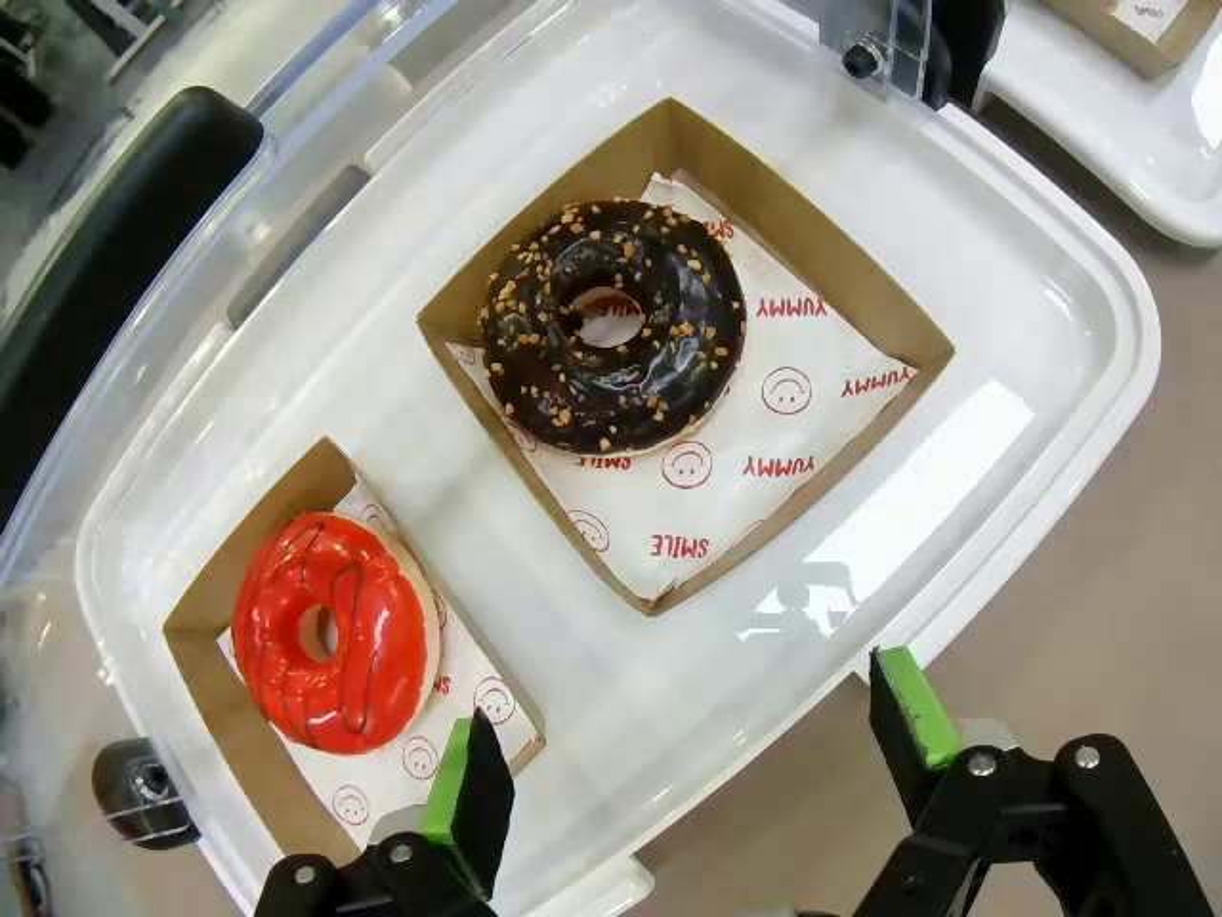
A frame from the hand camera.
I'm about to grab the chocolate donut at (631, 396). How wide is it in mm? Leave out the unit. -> 89
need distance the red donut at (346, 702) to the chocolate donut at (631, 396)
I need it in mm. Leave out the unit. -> 150
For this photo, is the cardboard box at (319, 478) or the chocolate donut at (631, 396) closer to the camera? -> chocolate donut
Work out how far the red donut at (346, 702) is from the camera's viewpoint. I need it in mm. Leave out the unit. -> 231
